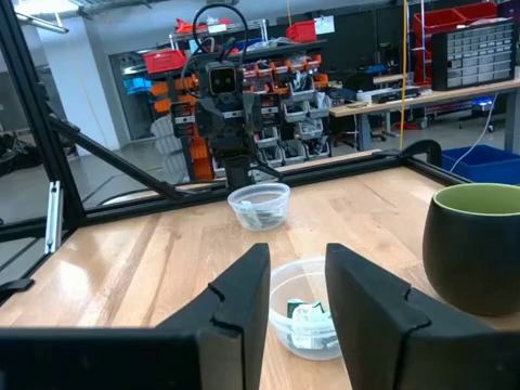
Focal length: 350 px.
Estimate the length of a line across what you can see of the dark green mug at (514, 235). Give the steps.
True span ~ 11.4 cm
Opposite edges: (514, 186), (514, 312)
Span in the image = 312 - 186 = 126 px
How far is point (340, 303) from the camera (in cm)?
9.0
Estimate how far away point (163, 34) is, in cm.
480.5
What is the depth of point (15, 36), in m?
0.642
